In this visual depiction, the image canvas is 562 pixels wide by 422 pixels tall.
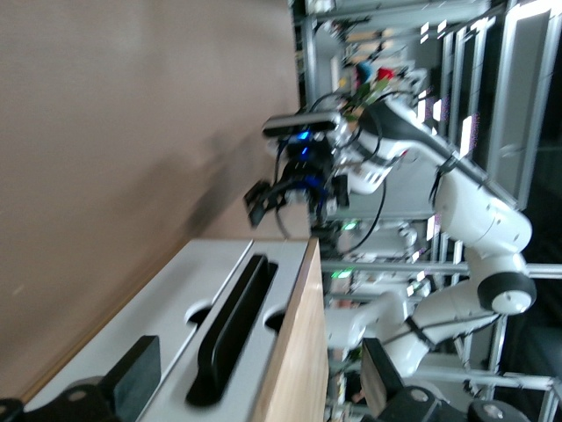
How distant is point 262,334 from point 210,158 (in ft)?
1.264

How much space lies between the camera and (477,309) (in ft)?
2.674

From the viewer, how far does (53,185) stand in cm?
31.0

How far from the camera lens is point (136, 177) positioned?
1.384ft

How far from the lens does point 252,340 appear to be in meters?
0.317

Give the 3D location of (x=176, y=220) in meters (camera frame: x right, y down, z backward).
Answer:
(-0.161, 0.008, -0.511)

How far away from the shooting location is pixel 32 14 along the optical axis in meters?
0.292

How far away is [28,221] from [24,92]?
108mm

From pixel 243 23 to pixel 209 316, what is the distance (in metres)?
0.711

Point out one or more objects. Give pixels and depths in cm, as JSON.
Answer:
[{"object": "handle", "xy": [231, 331], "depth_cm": 31.1}]

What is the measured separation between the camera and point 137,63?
423 millimetres

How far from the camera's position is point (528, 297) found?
70.4cm

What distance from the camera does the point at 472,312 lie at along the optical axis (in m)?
0.823

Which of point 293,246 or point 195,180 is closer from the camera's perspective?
point 293,246

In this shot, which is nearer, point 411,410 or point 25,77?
point 411,410

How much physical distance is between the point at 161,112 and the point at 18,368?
1.100 feet

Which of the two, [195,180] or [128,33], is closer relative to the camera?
[128,33]

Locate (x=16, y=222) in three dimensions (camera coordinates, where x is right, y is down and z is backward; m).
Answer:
(-0.221, 0.007, -0.279)
